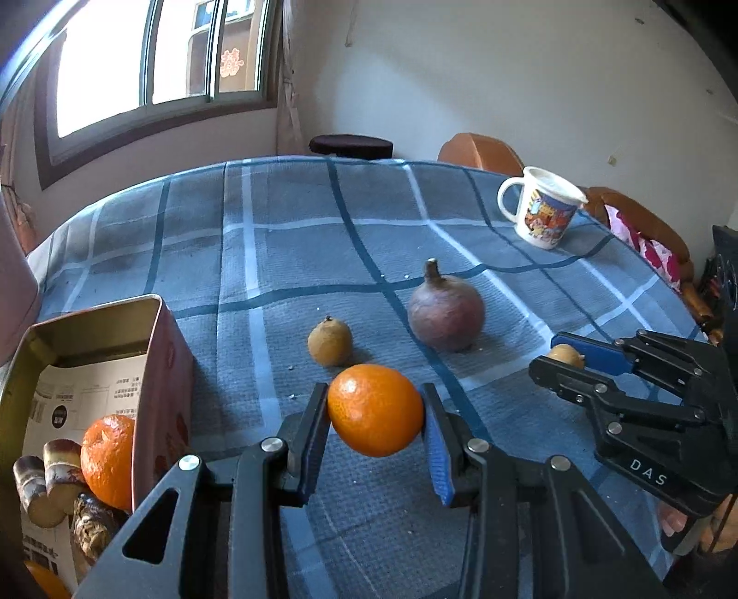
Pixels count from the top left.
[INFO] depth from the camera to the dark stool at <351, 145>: 168 cm
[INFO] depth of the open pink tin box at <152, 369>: 10 cm
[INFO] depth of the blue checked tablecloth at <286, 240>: 25 cm
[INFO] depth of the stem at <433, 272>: 16 cm
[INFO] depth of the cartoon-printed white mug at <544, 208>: 30 cm
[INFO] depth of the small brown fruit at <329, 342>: 15 cm
